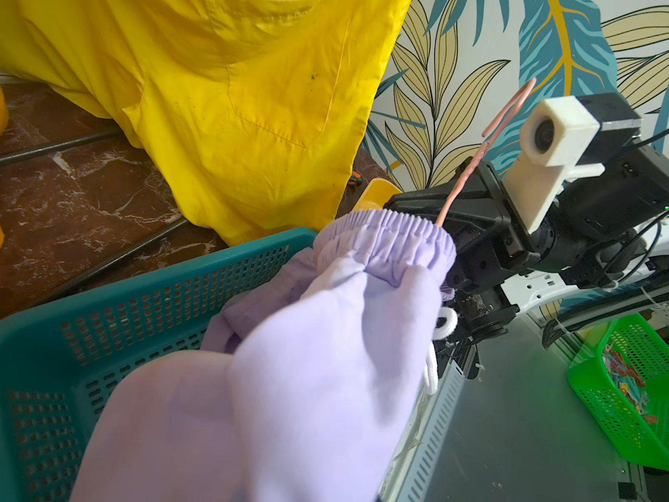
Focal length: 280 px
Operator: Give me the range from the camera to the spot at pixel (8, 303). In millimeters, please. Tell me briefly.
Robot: The spot at pixel (8, 303) appears at a camera distance of 283 millimeters.
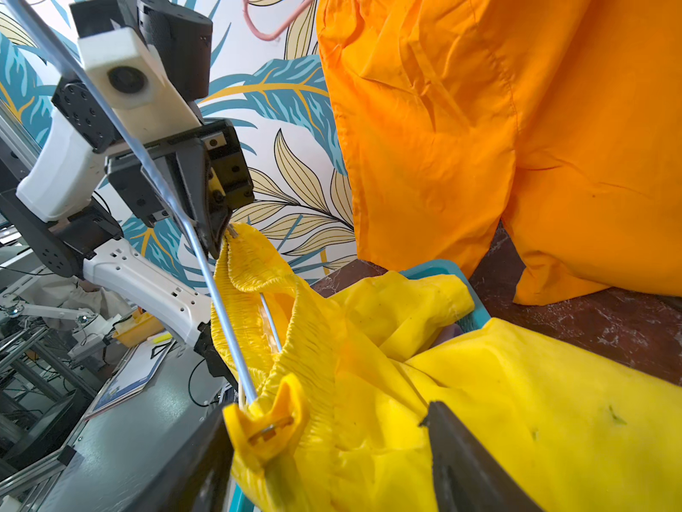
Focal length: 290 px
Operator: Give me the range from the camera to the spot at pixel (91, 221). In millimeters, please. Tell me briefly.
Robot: The spot at pixel (91, 221) appears at a camera distance of 420 millimeters.
